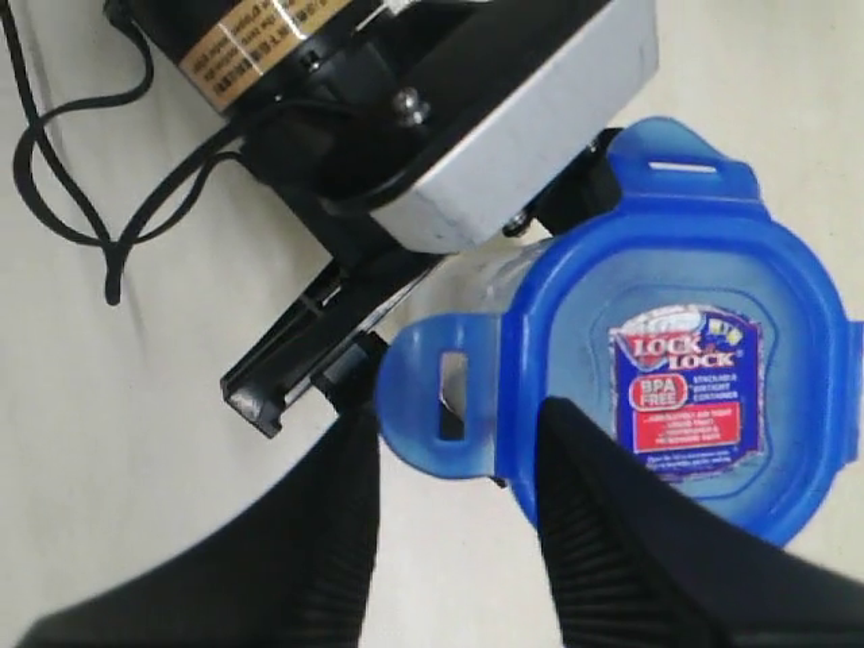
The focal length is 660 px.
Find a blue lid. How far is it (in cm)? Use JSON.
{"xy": [679, 316], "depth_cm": 16.1}
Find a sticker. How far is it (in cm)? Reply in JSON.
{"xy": [689, 381], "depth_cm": 16.2}
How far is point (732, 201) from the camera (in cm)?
16.6
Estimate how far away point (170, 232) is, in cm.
28.3
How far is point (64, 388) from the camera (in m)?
0.275
